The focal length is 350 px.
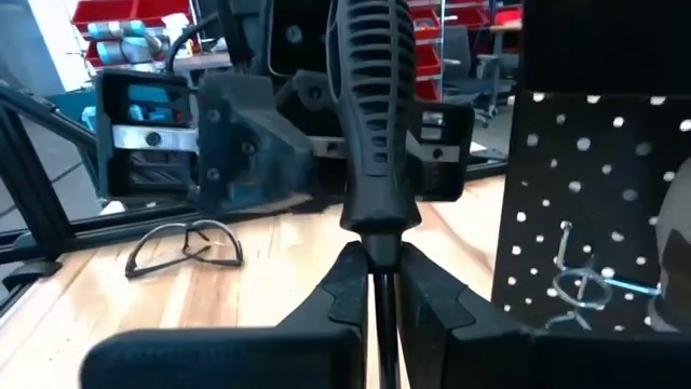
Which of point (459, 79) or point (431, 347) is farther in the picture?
point (459, 79)

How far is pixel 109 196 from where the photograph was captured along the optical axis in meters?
0.151

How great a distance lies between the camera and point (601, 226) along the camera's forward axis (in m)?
0.201

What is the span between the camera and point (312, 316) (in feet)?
0.203

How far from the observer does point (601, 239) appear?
20.3 centimetres

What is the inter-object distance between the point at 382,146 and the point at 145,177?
12.7 centimetres

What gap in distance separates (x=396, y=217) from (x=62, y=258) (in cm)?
57.6

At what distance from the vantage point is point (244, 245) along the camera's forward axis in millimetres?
473

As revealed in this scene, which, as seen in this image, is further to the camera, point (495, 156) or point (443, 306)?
point (495, 156)

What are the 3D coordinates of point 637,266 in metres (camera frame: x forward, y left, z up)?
(0.195, -0.165, -0.040)

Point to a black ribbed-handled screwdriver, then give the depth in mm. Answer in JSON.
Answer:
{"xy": [373, 119], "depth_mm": 98}

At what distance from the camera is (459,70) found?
356.6cm

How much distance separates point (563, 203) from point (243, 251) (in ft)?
1.230

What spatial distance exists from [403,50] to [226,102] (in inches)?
3.19

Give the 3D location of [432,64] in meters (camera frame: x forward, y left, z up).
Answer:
(3.351, -0.832, 1.278)

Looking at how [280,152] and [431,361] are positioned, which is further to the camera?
[280,152]

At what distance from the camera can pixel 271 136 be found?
11.7cm

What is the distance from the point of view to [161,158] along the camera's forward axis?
0.168m
